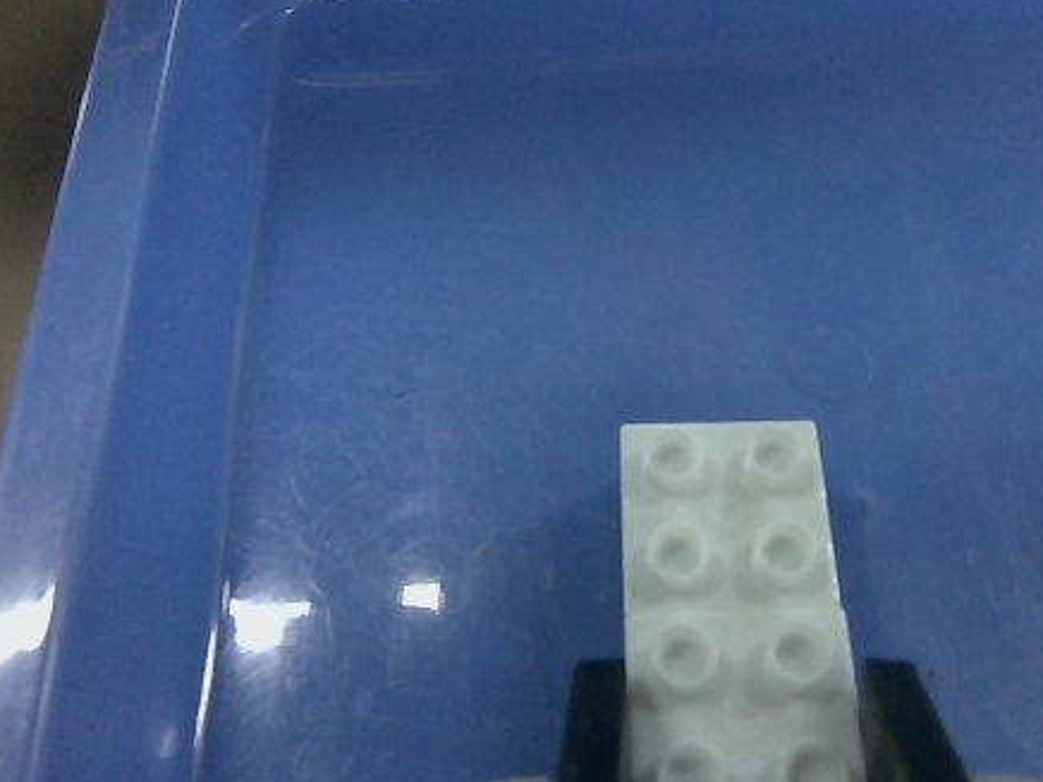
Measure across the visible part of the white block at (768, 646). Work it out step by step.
True size ≈ 3.2 cm
Edge pixels: (626, 652), (850, 643)
Size in pixels = √((850 - 626)² + (652 - 643)²) = 224 px
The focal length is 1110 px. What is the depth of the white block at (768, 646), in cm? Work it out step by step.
Depth = focal length · true size / size in pixels = 1110 · 3.2 / 224 = 15.9 cm
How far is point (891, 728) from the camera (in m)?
0.137
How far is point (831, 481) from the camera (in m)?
0.199
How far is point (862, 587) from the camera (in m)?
0.188
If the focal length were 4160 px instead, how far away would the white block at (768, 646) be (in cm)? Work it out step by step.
Depth = focal length · true size / size in pixels = 4160 · 3.2 / 224 = 59.4 cm
